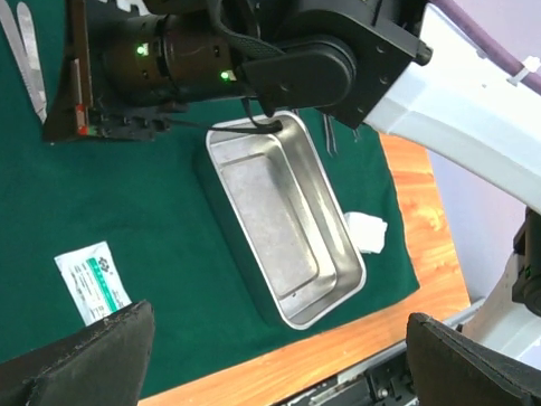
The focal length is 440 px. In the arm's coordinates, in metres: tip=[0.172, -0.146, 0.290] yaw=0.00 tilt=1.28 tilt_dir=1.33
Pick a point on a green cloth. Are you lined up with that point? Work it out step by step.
Green cloth: pixel (20, 201)
Going straight down, the gripper lands at: (67, 365)
Error right in the image ≈ -0.060 m
Error up in the image ≈ 0.128 m
Image right, in the arm's axes = (cos(yaw), sin(yaw)) = (cos(0.00), sin(0.00)) = (1.000, 0.000)
Image up, in the arm's axes = (-sin(yaw), cos(yaw)) = (0.000, 1.000)
Move = error right × image right + error up × image up = -0.060 × (1.000, 0.000) + 0.128 × (0.000, 1.000) = (-0.060, 0.128) m
Goal = tip + move = (0.172, -0.146) + (-0.060, 0.128) = (0.112, -0.018) m
Length of the move = √((-0.060)² + 0.128²) = 0.141 m
Lined up (within 0.02 m)? 0.141 ≥ 0.02, so no
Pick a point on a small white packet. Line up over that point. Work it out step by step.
Small white packet: pixel (87, 270)
Going straight down, the gripper lands at: (67, 365)
Error right in the image ≈ 0.002 m
Error up in the image ≈ 0.083 m
Image right, in the arm's axes = (cos(yaw), sin(yaw)) = (cos(0.00), sin(0.00)) = (1.000, 0.000)
Image up, in the arm's axes = (-sin(yaw), cos(yaw)) = (0.000, 1.000)
Move = error right × image right + error up × image up = 0.002 × (1.000, 0.000) + 0.083 × (0.000, 1.000) = (0.002, 0.083) m
Goal = tip + move = (0.172, -0.146) + (0.002, 0.083) = (0.174, -0.063) m
Length of the move = √(0.002² + 0.083²) = 0.083 m
Lined up before moving (within 0.02 m)? 0.083 ≥ 0.02, so no
